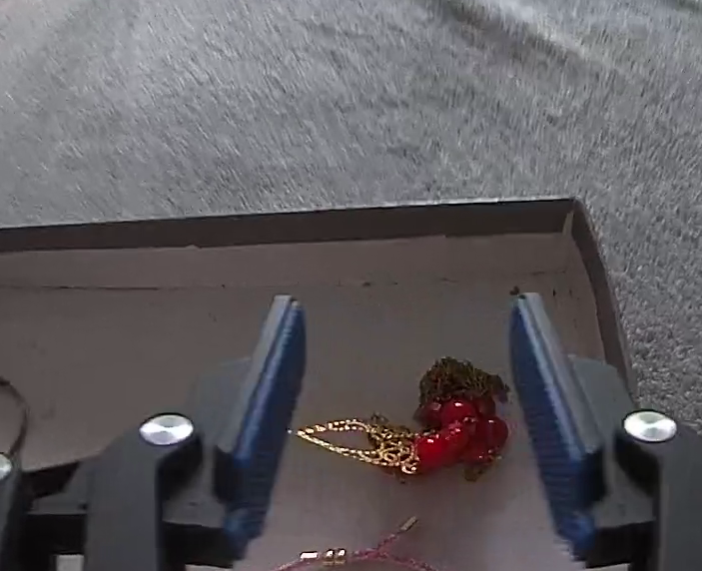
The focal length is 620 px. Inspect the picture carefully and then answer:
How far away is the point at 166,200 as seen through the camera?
10.79 inches

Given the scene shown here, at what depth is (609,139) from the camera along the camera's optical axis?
23.0cm

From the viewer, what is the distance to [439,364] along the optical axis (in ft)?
0.628

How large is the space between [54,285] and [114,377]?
61mm

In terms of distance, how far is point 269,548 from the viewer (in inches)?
6.74

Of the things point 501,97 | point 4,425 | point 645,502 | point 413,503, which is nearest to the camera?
point 645,502

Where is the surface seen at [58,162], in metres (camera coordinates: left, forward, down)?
(0.166, 0.314, -0.062)

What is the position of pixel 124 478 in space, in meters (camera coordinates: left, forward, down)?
(0.030, 0.075, 0.027)

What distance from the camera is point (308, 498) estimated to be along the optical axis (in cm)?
17.8

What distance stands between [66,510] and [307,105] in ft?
0.816

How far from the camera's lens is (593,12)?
281 millimetres

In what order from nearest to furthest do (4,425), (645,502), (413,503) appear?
1. (645,502)
2. (413,503)
3. (4,425)

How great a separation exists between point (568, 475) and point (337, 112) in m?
0.236

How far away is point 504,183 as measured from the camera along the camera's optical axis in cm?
23.4

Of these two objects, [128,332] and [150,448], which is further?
[128,332]

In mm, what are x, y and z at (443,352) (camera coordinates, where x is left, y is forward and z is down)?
(-29, 196, 22)

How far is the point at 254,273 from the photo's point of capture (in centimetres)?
22.1

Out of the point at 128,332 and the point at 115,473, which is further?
the point at 128,332

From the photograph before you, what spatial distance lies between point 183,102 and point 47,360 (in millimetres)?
162

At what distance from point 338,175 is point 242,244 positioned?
0.068 meters

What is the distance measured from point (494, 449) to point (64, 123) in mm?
306

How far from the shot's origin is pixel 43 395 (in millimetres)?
221

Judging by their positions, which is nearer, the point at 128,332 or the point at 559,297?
the point at 559,297
